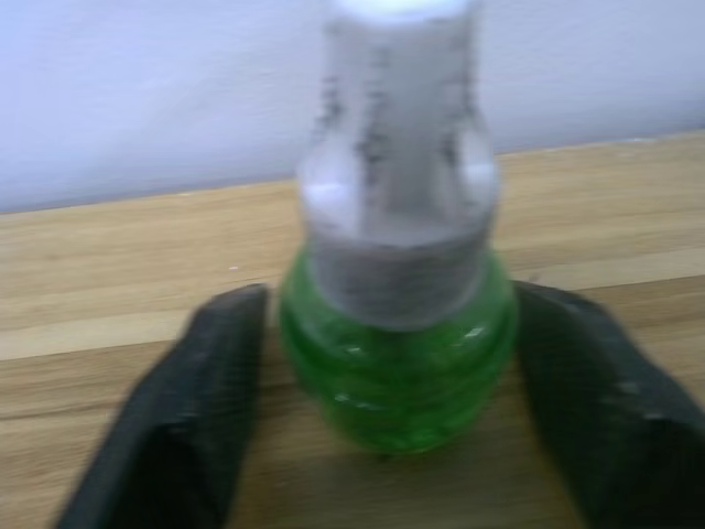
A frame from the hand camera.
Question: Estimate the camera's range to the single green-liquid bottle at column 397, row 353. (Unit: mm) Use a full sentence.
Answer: The distance from the camera to the single green-liquid bottle at column 397, row 353 is 67 mm.

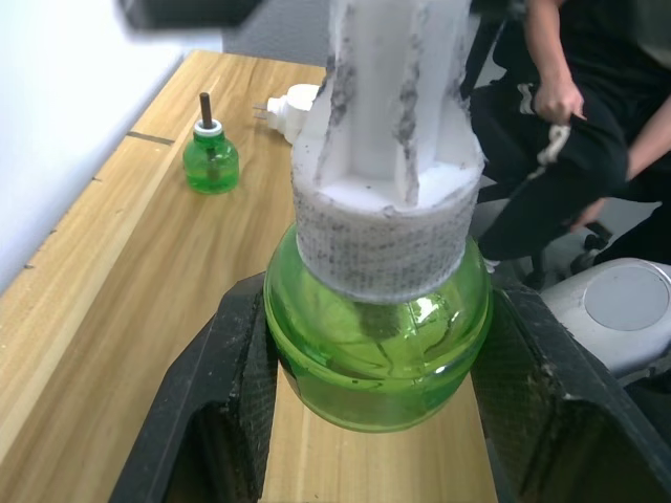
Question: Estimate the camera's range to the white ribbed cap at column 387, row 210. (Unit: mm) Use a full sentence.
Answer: The distance from the camera to the white ribbed cap at column 387, row 210 is 53 mm.

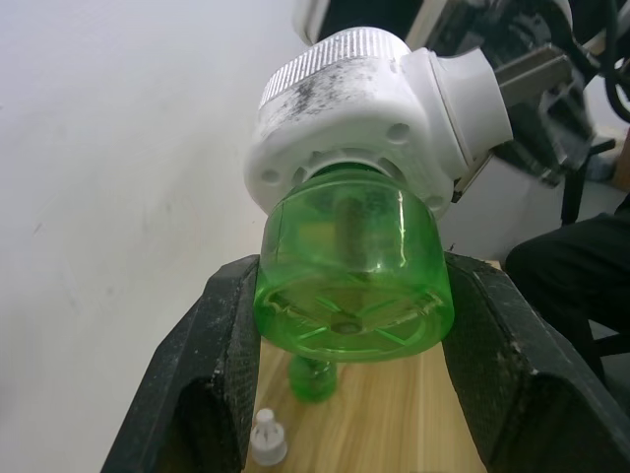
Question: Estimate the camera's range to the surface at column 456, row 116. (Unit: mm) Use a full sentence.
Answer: The distance from the camera to the surface at column 456, row 116 is 93 mm.

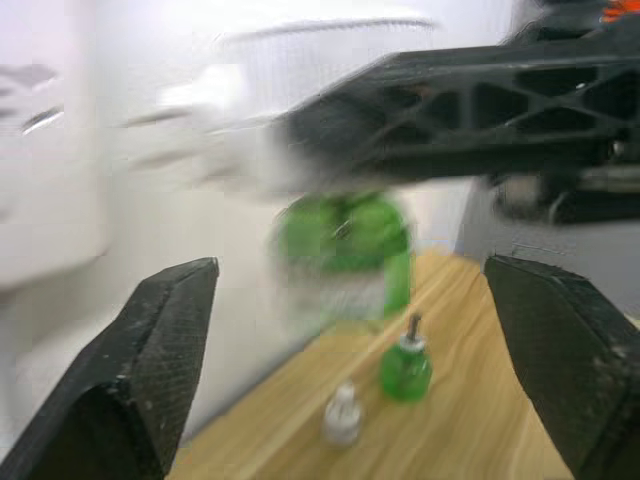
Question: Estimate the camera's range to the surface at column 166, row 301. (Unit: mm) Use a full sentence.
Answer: The distance from the camera to the surface at column 166, row 301 is 70 mm.

